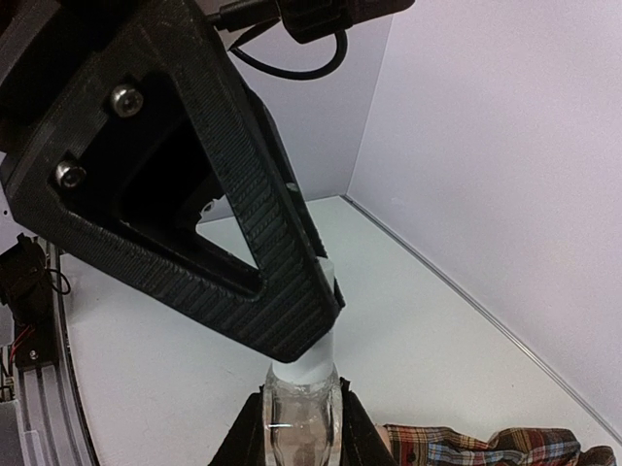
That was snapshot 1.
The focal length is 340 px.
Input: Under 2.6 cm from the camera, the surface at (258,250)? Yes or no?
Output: No.
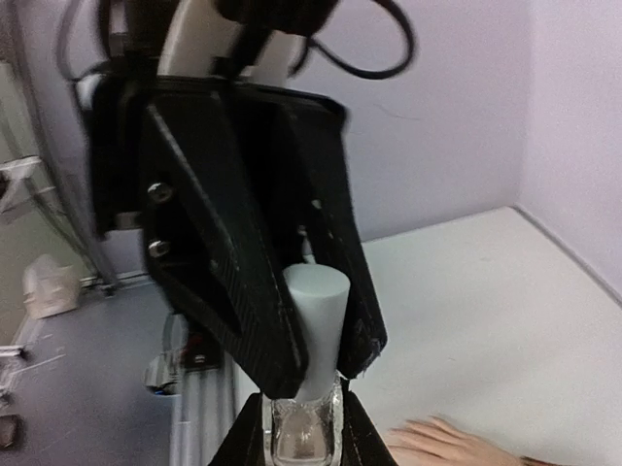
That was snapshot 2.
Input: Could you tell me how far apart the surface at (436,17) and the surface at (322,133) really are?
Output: 63.2 cm.
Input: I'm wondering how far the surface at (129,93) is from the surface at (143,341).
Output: 59.8 cm.
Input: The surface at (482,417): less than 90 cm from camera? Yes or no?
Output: Yes.
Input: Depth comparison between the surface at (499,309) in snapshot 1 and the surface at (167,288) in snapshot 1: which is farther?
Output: The surface at (499,309) in snapshot 1.
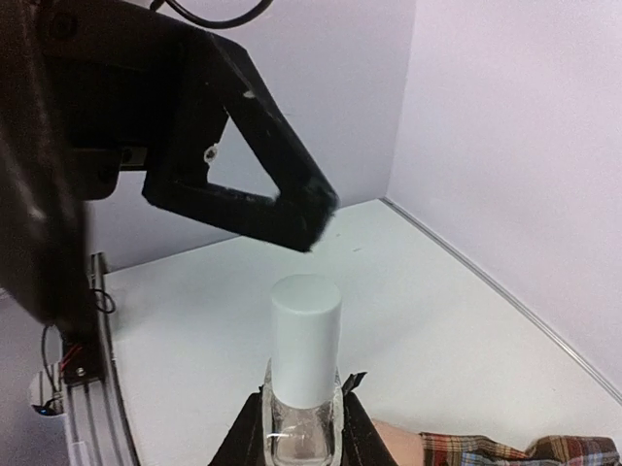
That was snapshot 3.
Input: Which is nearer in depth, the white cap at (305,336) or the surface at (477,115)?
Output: The white cap at (305,336).
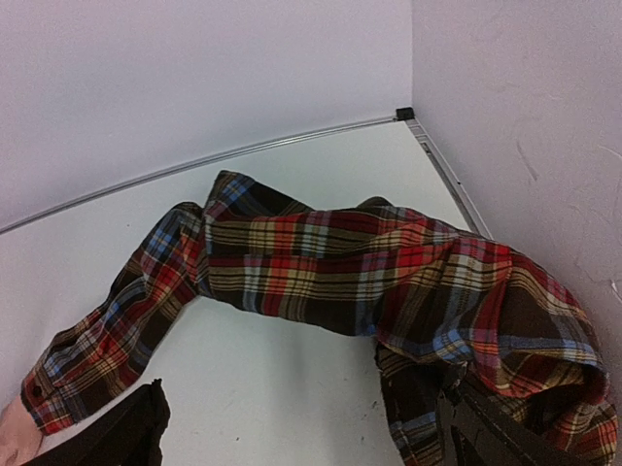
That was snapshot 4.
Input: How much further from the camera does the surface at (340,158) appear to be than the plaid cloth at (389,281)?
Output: 23.7 cm.
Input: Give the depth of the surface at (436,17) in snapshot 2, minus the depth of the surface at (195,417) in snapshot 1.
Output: 15.9 cm.
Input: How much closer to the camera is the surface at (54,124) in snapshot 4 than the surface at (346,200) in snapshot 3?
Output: 41.6 cm.
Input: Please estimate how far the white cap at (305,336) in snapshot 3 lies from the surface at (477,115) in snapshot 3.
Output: 71.9 cm.
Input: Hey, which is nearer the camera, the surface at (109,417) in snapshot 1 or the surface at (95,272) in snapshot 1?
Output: The surface at (109,417) in snapshot 1.
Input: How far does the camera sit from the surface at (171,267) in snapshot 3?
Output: 63.5 cm.
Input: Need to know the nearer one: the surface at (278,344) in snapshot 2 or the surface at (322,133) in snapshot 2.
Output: The surface at (278,344) in snapshot 2.
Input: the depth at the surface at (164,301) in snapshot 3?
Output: 56.0 cm.
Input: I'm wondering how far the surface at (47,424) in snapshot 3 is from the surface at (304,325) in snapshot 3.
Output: 51.8 cm.
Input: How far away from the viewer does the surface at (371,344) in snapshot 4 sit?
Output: 30.1 cm.
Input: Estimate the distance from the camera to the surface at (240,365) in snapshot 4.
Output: 31.1 cm.
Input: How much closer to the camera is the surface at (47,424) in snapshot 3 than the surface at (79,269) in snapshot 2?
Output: 35.9 cm.
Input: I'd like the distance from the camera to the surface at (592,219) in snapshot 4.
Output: 19.0 cm.
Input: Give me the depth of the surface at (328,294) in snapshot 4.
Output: 26.5 cm.
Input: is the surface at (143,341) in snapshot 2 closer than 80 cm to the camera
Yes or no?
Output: Yes.
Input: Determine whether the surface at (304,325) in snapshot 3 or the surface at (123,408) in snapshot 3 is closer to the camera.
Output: The surface at (304,325) in snapshot 3.
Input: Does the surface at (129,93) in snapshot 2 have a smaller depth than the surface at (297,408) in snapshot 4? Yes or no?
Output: Yes.
